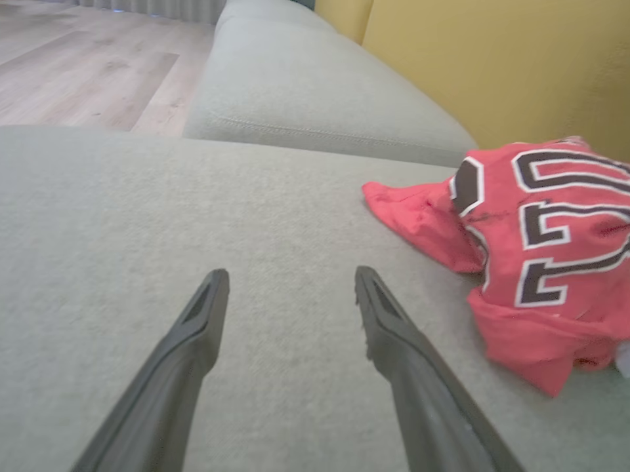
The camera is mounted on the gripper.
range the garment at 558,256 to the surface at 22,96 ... 167.0cm.
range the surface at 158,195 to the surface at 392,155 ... 42.9cm.
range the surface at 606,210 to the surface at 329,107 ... 47.6cm.
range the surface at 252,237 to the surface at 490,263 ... 14.2cm.
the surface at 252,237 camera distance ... 21.9cm.
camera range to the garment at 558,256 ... 15.4cm.
